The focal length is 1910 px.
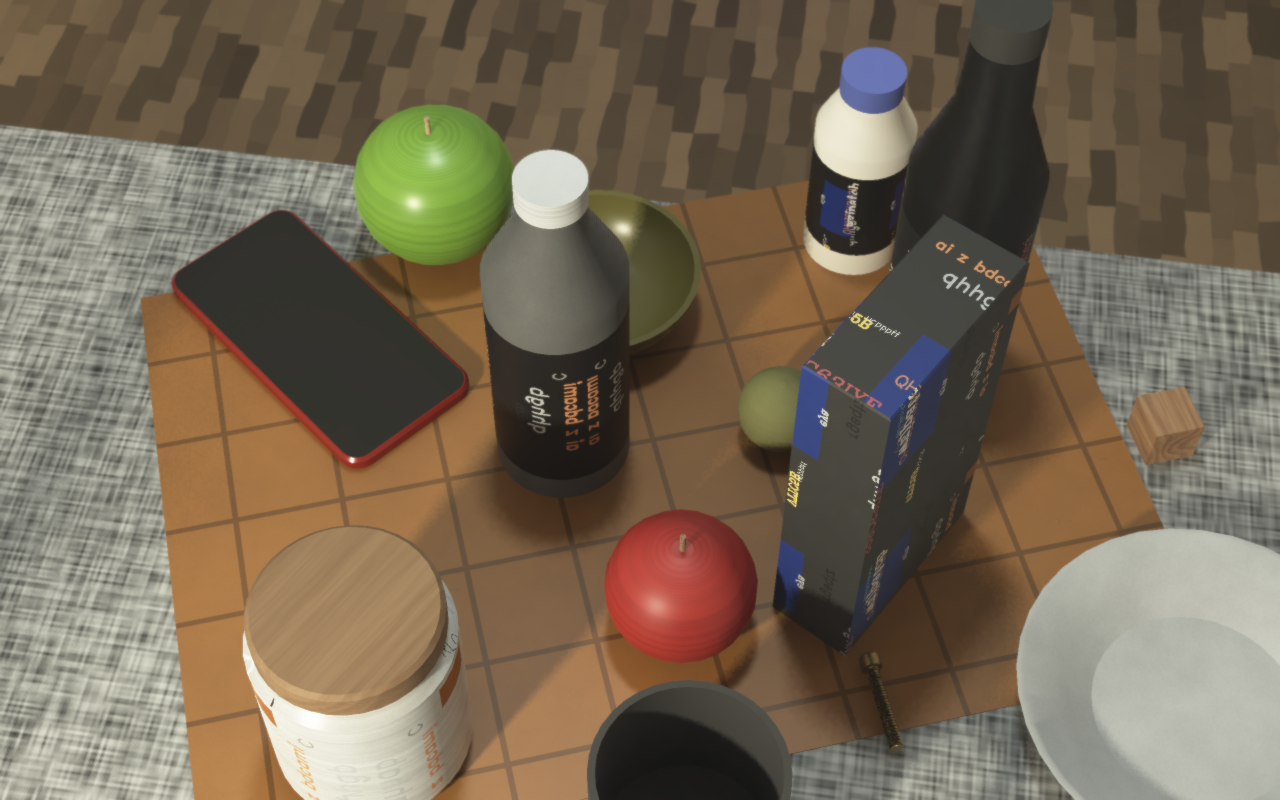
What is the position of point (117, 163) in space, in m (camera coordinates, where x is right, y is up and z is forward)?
(-0.274, 0.124, 1.004)

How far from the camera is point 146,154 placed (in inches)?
39.67

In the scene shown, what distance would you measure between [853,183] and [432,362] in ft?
0.71

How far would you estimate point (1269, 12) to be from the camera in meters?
2.05

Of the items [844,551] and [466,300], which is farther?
[466,300]

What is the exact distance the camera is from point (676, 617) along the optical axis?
79.0 centimetres

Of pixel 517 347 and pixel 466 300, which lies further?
pixel 466 300

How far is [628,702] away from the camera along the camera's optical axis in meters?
0.74

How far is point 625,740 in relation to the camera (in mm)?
760

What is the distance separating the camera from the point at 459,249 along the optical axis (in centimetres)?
92.9

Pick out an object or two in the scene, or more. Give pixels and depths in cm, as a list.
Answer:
- ball [770, 407]: 86.9 cm
- phone [321, 338]: 92.6 cm

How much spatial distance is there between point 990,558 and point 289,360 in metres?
0.34

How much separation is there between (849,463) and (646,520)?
0.12 metres

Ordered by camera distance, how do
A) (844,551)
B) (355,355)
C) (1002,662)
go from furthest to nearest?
(355,355)
(1002,662)
(844,551)

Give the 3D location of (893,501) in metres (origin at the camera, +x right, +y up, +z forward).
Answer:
(0.100, -0.040, 0.757)

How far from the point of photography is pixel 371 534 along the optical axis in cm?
74.5

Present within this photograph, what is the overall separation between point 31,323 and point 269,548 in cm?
18.4

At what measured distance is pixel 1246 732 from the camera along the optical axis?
0.81m
